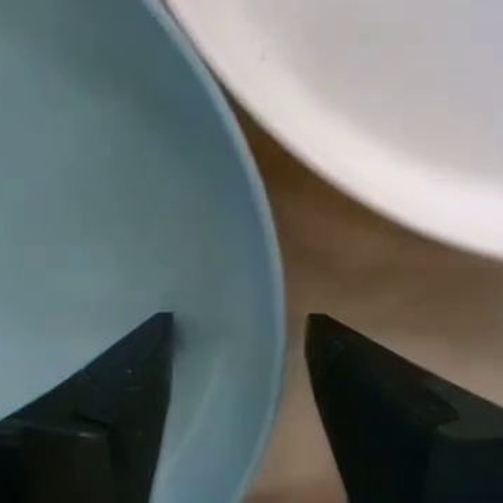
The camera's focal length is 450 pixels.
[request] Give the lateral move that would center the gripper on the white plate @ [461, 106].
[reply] 4.1 centimetres right
